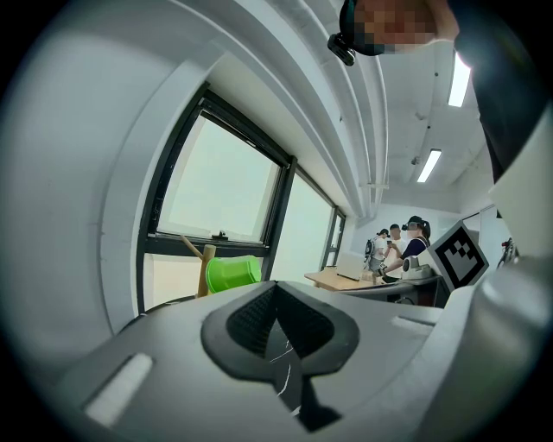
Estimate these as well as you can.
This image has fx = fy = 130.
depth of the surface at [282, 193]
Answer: Somewhere near 1.133 metres.
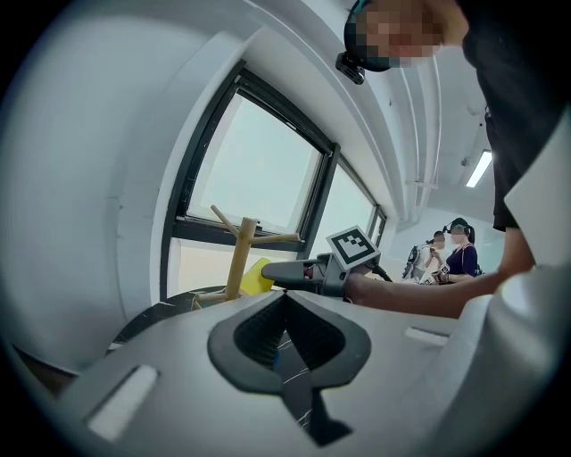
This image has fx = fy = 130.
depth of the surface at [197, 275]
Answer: Somewhere near 0.659 metres.
